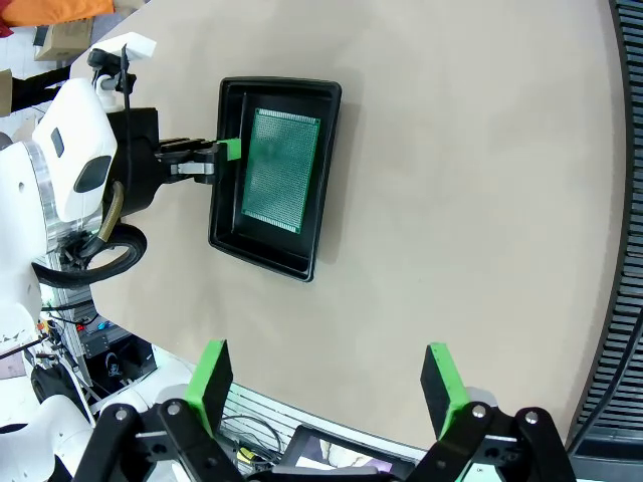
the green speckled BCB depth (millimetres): 361
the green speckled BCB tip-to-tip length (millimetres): 118
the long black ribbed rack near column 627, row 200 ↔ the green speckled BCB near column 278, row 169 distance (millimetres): 322
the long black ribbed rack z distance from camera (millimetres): 199
